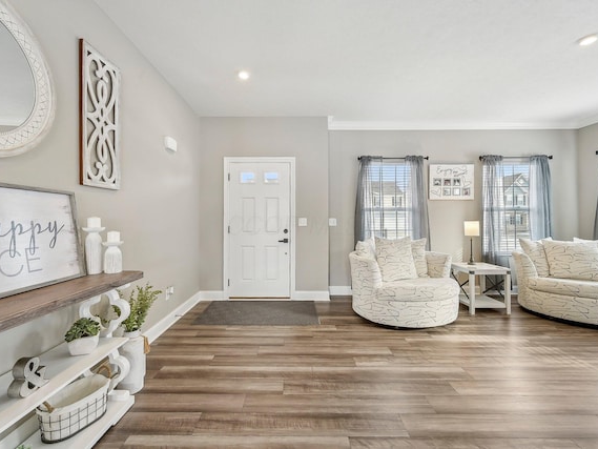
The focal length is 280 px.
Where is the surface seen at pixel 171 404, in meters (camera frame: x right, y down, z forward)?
(-0.79, 1.11, 1.75)

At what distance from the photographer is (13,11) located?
129 centimetres

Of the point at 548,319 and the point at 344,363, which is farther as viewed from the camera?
the point at 548,319

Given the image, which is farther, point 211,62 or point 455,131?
point 455,131

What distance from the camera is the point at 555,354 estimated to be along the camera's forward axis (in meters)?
2.47

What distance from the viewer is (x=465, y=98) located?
3.45 metres

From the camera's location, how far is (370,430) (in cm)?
157

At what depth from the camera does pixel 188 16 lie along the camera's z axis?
79.9 inches

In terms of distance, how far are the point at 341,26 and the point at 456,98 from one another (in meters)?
2.04

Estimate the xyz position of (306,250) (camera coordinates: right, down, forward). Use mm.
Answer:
(100, 372, 4034)

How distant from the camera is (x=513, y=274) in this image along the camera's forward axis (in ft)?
14.2

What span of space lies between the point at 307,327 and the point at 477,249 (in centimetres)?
304

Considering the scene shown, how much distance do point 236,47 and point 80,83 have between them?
4.03 ft

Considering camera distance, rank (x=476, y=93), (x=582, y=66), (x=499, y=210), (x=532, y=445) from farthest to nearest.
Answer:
(x=499, y=210), (x=476, y=93), (x=582, y=66), (x=532, y=445)

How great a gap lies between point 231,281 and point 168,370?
192 cm

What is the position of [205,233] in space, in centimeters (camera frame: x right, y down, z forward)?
(-133, 13, 400)

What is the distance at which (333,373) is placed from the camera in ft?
6.97

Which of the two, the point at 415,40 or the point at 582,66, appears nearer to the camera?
the point at 415,40

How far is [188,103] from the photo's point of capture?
3543 millimetres

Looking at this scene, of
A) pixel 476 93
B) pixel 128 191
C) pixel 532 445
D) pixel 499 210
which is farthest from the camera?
pixel 499 210

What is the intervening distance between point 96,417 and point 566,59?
14.6 ft

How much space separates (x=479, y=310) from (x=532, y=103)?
2670 mm

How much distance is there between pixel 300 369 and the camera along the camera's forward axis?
2.17m
